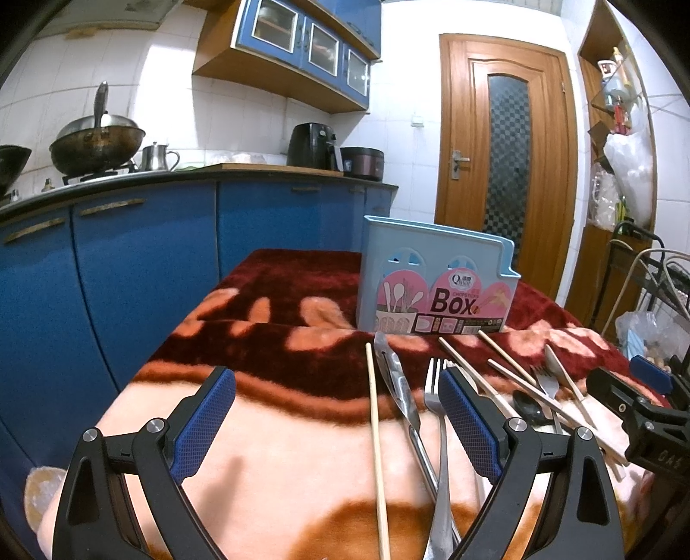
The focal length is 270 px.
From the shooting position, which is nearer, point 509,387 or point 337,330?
point 509,387

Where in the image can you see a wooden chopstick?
[376,435]

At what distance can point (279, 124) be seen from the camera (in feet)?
4.14

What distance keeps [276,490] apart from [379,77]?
2.00 metres

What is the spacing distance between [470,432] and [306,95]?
1.66 metres

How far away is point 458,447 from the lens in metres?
0.14

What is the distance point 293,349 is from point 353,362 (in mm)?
55

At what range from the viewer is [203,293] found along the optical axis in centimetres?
64.4

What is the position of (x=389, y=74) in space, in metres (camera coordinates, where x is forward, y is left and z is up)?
(1.283, -0.331, 1.454)

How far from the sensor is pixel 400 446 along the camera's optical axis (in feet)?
0.47

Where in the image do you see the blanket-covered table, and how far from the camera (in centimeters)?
[268, 465], 12.4 centimeters

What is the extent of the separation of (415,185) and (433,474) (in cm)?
163.5

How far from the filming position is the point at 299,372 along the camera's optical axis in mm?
204

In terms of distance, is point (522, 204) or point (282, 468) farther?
point (522, 204)

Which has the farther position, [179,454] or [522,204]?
[522,204]

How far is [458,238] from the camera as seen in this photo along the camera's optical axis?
0.775 ft

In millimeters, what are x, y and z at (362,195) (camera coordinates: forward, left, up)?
(1256, -115, 492)

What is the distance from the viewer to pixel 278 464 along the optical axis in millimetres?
126

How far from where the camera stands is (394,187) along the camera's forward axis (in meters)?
1.51

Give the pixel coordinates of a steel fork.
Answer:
(433, 397)
